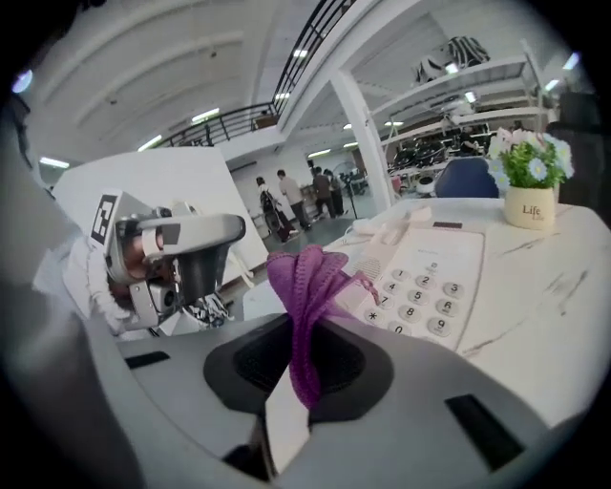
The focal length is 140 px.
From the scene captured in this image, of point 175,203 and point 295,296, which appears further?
point 175,203

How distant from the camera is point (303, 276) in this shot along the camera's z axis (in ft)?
0.308

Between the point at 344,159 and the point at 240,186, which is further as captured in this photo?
the point at 344,159

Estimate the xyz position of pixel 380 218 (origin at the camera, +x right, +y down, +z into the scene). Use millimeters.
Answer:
(265, -86, 462)

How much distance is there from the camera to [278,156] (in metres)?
4.645

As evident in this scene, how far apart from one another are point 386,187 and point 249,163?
158.19 inches

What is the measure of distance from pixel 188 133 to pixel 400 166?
194.09 inches

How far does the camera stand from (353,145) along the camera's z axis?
16.753 ft

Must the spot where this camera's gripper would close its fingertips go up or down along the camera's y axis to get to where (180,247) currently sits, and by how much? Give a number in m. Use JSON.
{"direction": "up", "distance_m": 0.049}

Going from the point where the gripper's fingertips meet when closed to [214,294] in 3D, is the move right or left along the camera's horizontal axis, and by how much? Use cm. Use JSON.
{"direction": "left", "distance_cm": 106.7}

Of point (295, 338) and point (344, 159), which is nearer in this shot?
point (295, 338)

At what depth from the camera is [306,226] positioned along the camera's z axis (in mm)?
3743

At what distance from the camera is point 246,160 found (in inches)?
156.66

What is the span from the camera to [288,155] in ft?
15.722

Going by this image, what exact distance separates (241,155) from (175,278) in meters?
4.123

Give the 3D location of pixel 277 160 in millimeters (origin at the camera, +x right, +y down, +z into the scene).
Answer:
(-934, -2903, 4666)

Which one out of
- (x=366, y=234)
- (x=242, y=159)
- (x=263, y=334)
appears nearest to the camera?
(x=263, y=334)

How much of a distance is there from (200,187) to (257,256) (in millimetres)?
1415

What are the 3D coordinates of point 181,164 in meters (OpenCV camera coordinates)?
(-1.821, -1.170, 1.617)

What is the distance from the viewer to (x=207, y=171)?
5.976 ft

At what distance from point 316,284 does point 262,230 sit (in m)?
4.844

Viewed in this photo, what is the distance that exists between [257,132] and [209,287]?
4470mm

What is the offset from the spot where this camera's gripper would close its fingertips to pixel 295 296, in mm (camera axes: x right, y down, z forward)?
(2, -19, -18)

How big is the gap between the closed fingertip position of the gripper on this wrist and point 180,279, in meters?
0.131

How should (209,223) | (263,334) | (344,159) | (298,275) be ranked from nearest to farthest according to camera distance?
(263,334), (298,275), (209,223), (344,159)

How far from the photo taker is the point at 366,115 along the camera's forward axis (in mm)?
1484

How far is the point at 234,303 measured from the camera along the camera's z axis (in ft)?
5.732
